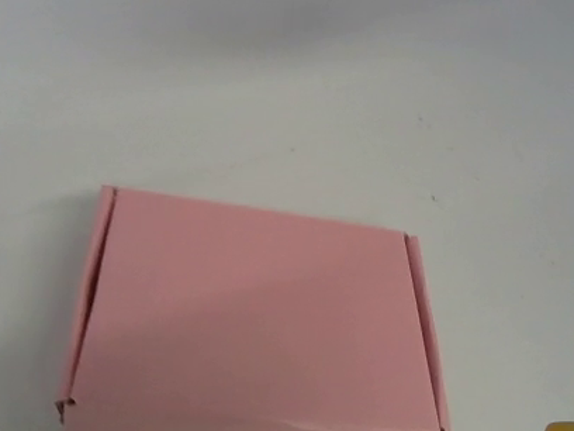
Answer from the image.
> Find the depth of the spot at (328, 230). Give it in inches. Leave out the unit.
10.2
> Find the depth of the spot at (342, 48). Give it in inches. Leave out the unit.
16.8
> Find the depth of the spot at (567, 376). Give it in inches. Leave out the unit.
12.0
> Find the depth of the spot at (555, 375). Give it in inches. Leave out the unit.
11.9
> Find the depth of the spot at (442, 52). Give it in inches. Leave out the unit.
18.1
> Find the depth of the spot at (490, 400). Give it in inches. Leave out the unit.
11.1
